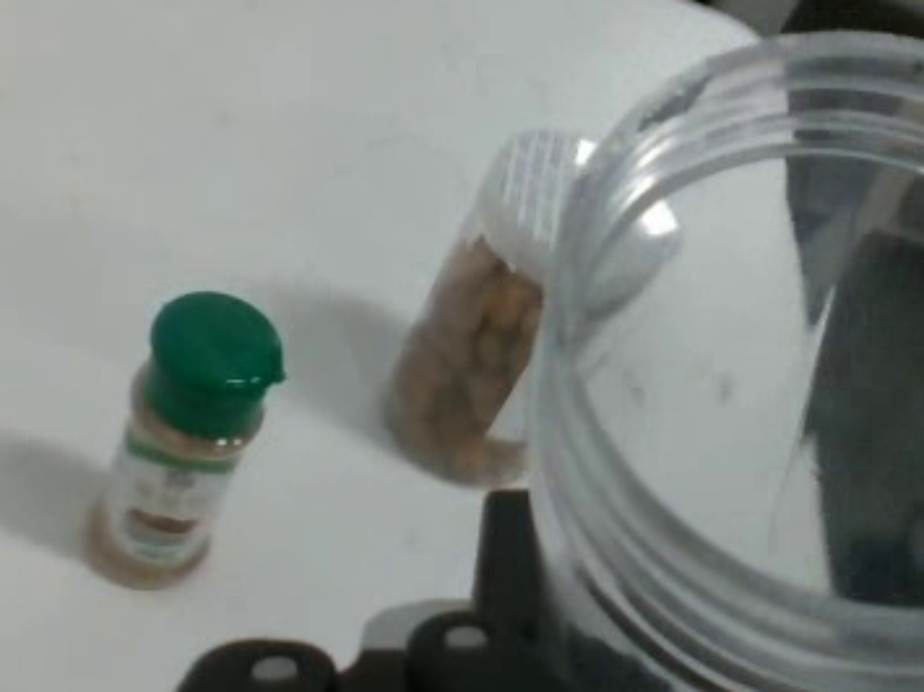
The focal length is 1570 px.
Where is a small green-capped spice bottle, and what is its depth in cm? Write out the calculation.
Position in the image: (209, 375)
Edges: (128, 423), (236, 459)
Size in pixels = sqrt((236 - 128)^2 + (459 - 423)^2) = 114 px
Actual size ≈ 3.2 cm
Distance from the camera = focal length * actual size / size in pixels = 1570 * 3.2 / 114 = 44.1 cm
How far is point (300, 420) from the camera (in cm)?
55.4
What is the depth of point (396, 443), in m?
0.56
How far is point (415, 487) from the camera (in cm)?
55.4
